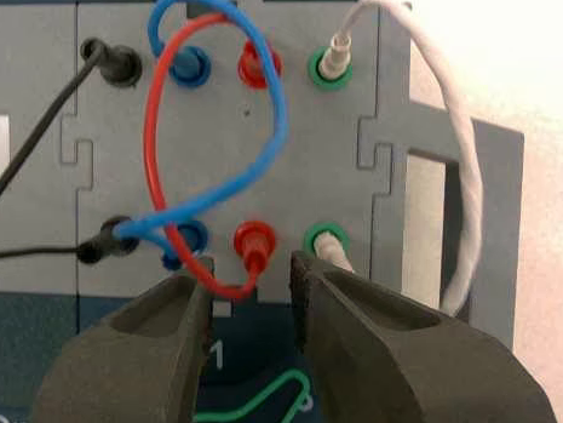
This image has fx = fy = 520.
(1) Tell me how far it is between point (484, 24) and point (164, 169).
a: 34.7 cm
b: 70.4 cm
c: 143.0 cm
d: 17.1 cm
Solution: d
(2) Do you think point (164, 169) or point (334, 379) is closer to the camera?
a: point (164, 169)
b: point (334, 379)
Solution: b
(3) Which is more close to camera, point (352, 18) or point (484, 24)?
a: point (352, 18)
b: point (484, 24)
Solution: a
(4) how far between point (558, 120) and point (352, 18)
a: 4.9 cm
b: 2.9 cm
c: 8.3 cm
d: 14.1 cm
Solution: d
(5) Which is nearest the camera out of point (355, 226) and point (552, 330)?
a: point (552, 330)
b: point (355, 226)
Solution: b
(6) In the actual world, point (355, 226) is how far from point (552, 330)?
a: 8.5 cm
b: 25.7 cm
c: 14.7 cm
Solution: c
